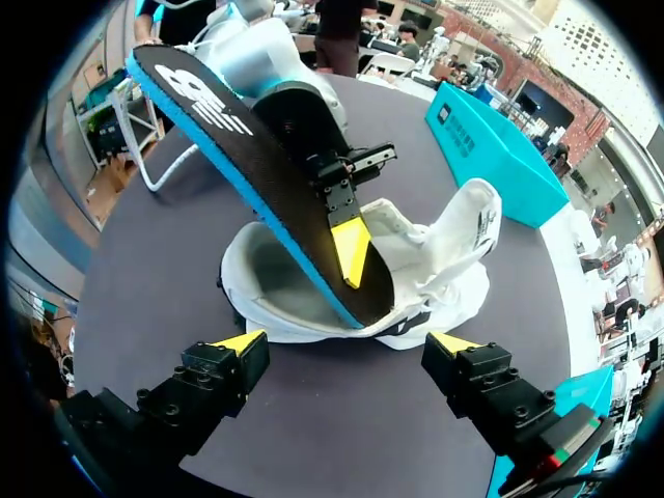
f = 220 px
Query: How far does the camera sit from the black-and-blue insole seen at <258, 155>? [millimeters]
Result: roughly 84mm
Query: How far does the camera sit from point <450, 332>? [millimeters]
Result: roughly 244mm
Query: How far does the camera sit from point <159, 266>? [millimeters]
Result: roughly 194mm
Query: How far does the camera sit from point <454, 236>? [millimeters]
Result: roughly 160mm
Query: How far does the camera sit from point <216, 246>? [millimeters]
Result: roughly 226mm
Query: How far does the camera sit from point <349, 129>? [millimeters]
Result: roughly 401mm
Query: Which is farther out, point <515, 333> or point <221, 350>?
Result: point <515, 333>
